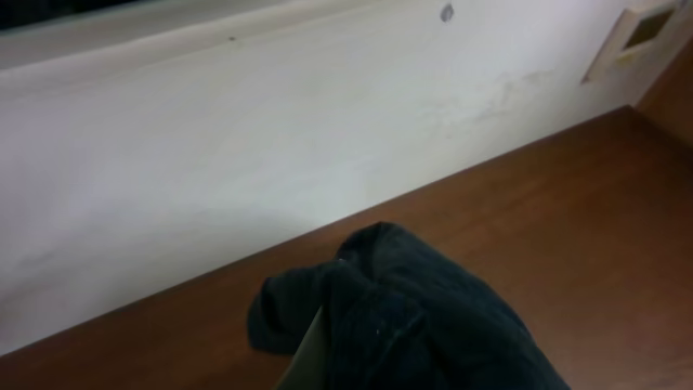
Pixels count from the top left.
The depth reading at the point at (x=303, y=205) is 22 inches.
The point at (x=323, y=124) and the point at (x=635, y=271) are 21 inches apart.
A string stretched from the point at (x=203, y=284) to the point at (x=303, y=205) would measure 8 inches.
